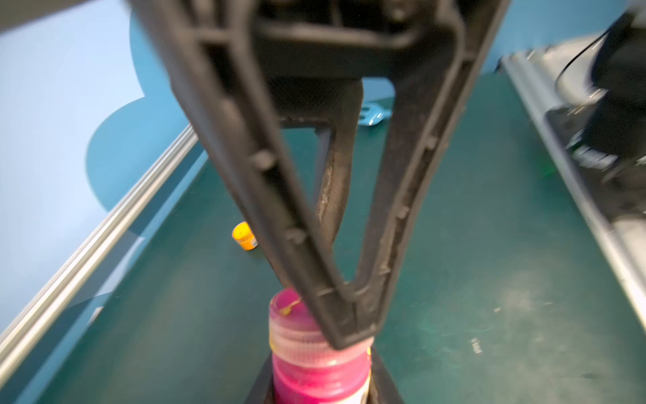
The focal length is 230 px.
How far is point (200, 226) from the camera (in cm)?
45.0
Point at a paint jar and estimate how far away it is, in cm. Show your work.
Pixel: (243, 236)
Opposite edges: (237, 225), (250, 249)
Size in pixels = √((250 − 237)² + (249 − 225)²) = 27 px
Actual size ≈ 4.2 cm
Distance from the camera = focal length × actual size ÷ size in pixels = 230 × 4.2 ÷ 27 = 35.8 cm
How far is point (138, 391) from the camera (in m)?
0.29
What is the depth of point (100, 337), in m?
0.36
